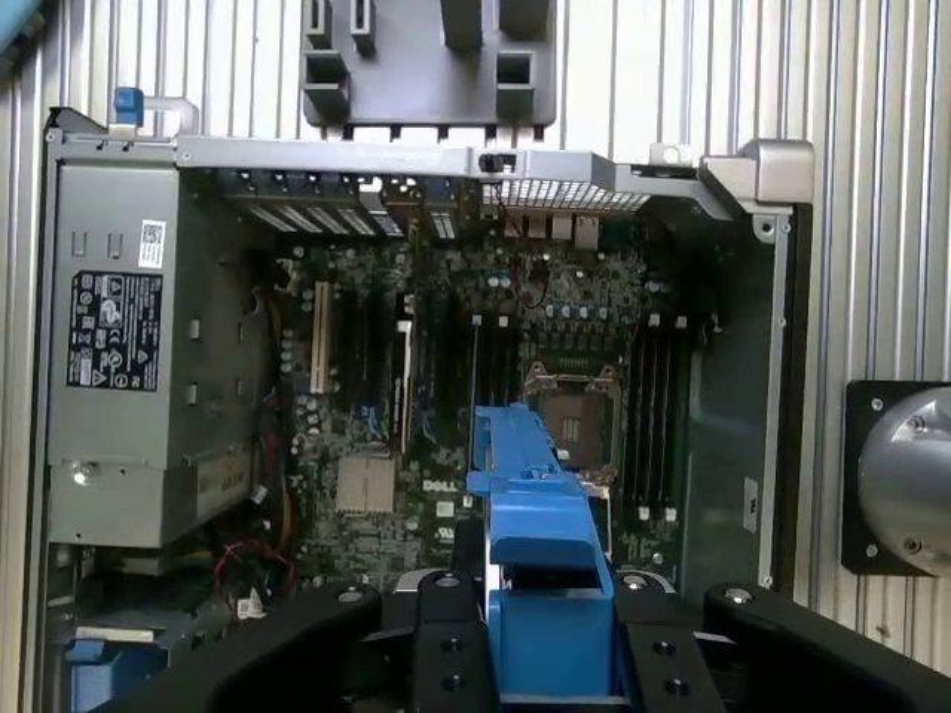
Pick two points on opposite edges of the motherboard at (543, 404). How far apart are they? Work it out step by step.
Physical span ≈ 30.6 cm
Opposite edges: (293, 411), (683, 401)
Span in the image = √((683 - 293)² + (411 - 401)²) = 390 px
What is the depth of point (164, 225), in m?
0.31
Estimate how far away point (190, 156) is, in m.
0.31
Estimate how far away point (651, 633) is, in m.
0.09
